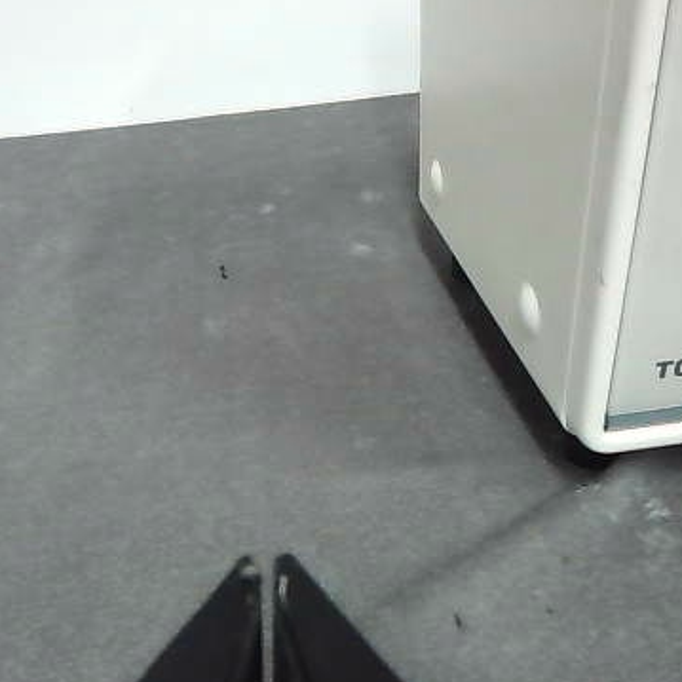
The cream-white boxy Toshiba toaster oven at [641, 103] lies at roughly 20.9 centimetres from the camera.
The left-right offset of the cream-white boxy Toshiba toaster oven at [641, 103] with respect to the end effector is 9.0 centimetres to the right.
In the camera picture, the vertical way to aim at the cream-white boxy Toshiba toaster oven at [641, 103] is up.
